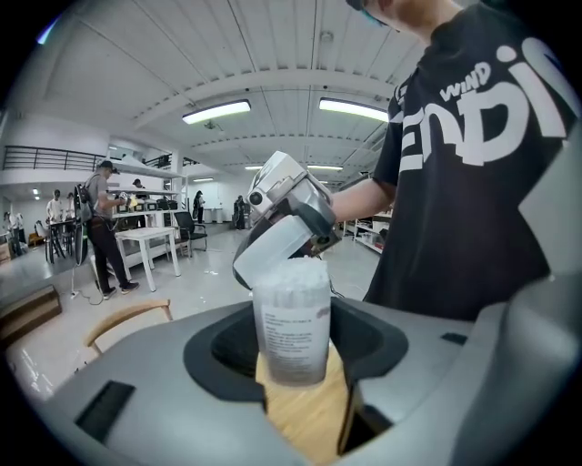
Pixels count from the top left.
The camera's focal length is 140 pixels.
Query: Say the depth of the spot at pixel (349, 134). (in centimeters) Number only.
Result: 278
Query: For this photo, is the spot at pixel (376, 256) or the spot at pixel (306, 111) closer to the camera?
Result: spot at pixel (306, 111)
Query: Can you tell how far the spot at pixel (203, 125) is from the camera? (in centimeters) Number only.
Result: 225
Query: Give the depth of the spot at pixel (313, 151) relative to the camera. (in centimeters) Number only.
Result: 402
Query: How far is the spot at pixel (170, 235) from me, looking through this camera? (in centimeters) Number only.
Result: 163
Query: Let me know the depth of the spot at pixel (303, 109). (in centimeters) Number only.
Result: 205
